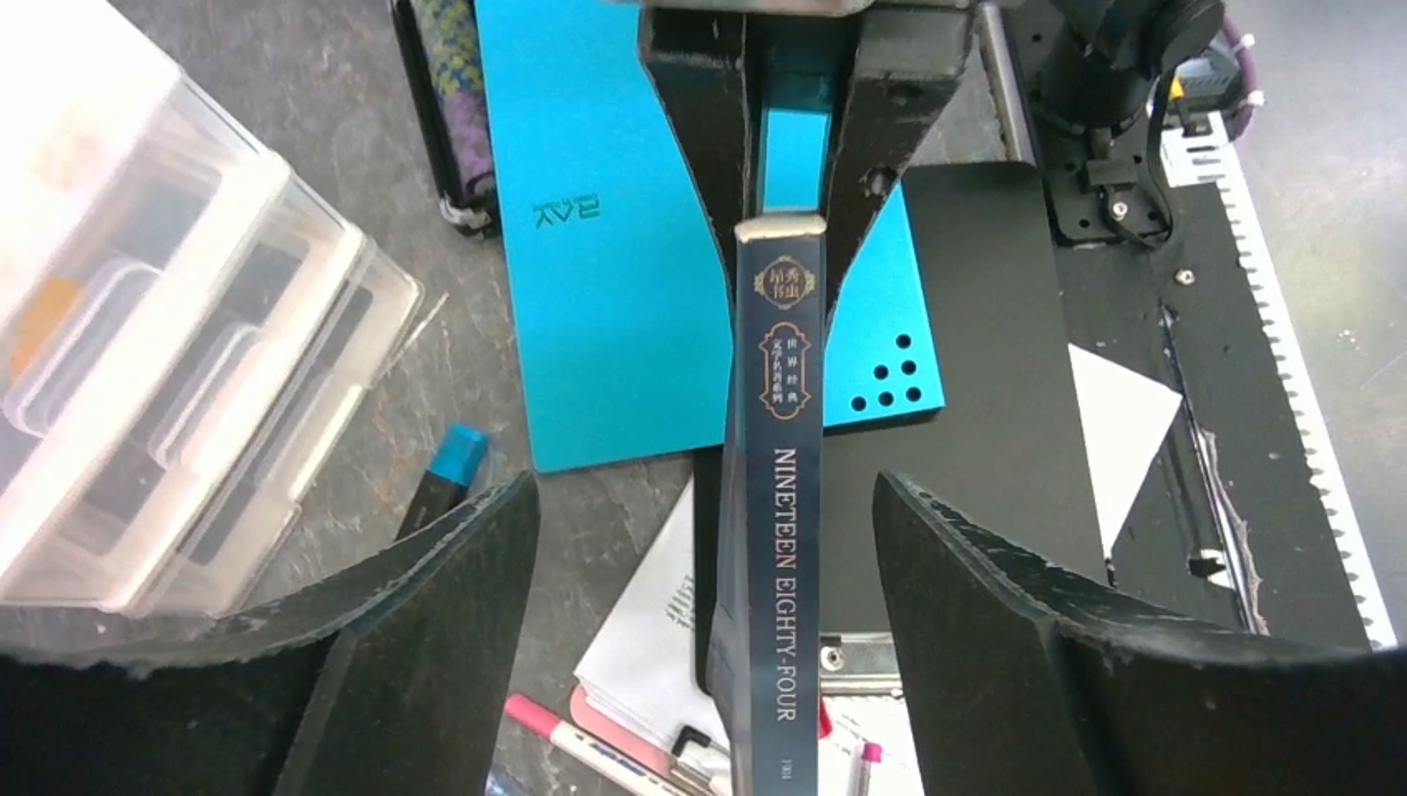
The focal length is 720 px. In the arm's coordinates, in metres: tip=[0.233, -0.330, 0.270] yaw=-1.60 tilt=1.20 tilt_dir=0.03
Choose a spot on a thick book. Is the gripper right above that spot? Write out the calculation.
Thick book: pixel (764, 642)
Spot straight below the gripper: (780, 579)
Offset right in the image ≈ 0.010 m, after correcting for the viewing angle (in raw pixels, the point is left of the landing spot)
Offset up in the image ≈ -0.031 m
Image right, in the arm's axes = (cos(yaw), sin(yaw)) = (cos(-1.60), sin(-1.60)) = (-0.029, -1.000)
Image up, in the arm's axes = (-sin(yaw), cos(yaw)) = (1.000, -0.029)
Move = offset right × image right + offset up × image up = 0.010 × (-0.029, -1.000) + (-0.031) × (1.000, -0.029) = (-0.031, -0.009) m
Goal = tip + move = (0.233, -0.330) + (-0.031, -0.009) = (0.202, -0.339) m
Length of the move = √((-0.031)² + (-0.009)²) = 0.032 m
Lined up (within 0.02 m)? 0.032 ≥ 0.02, so no
